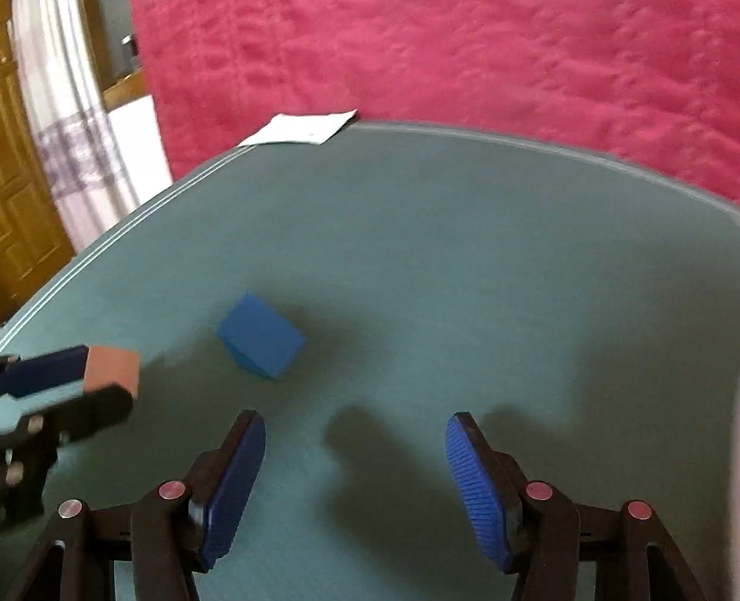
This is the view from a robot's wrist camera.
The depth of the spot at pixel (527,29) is 31.6 centimeters.
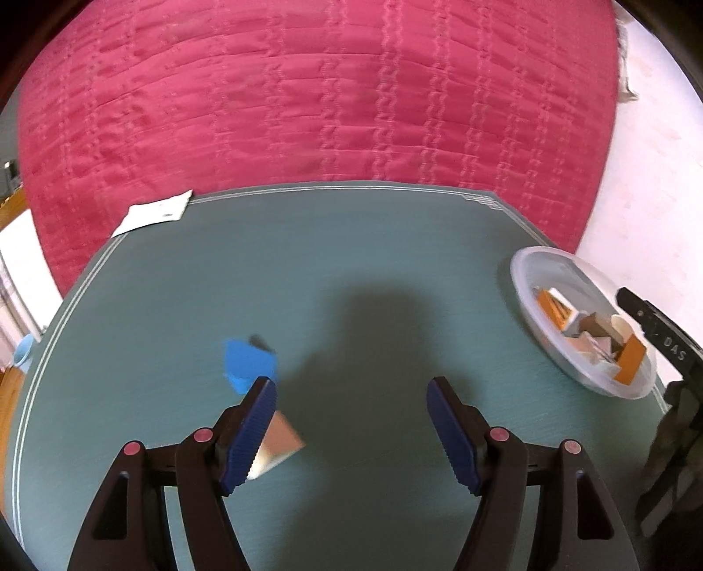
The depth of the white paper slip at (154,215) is 35.2 centimeters.
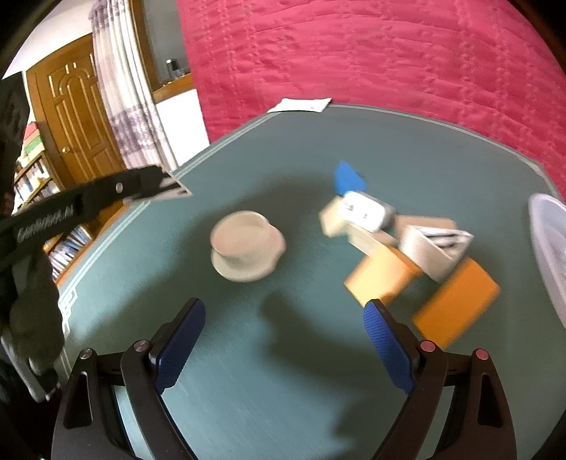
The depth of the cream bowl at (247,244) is 16.3 centimeters.
